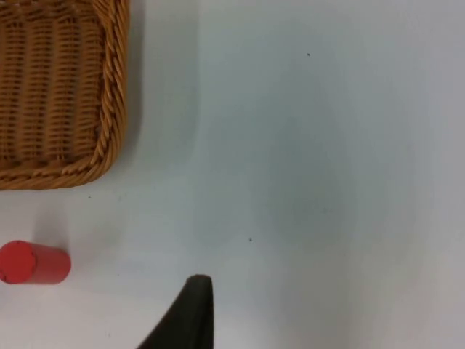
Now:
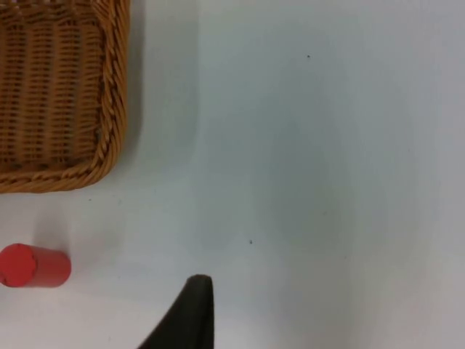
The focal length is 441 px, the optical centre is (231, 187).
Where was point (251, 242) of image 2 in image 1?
[250, 240]
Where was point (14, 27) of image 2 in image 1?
[14, 24]
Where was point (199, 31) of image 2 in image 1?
[199, 29]
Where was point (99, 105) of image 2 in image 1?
[99, 103]
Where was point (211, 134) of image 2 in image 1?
[210, 132]
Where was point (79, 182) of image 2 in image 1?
[79, 179]
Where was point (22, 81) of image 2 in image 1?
[21, 78]
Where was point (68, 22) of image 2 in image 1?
[68, 19]
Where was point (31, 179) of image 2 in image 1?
[31, 176]
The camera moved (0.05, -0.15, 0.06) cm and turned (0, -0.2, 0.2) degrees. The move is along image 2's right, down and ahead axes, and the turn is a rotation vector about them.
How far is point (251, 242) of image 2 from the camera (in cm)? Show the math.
In image 1: (250, 240)
Lens distortion: small
Without the rotation = (250, 240) rotated by (0, 0.2, -0.2) degrees = (252, 240)
Disparity in y = 240 − 242 = -2 px, too small to triangulate
Estimated depth ≈ 35.5 cm
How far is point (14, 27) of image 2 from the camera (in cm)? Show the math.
In image 1: (14, 24)
Lens distortion: small
Without the rotation = (14, 24) rotated by (0, 0.2, -0.2) degrees = (15, 25)
Disparity in y = 25 − 27 = -2 px, too small to triangulate
Estimated depth ≈ 40.6 cm
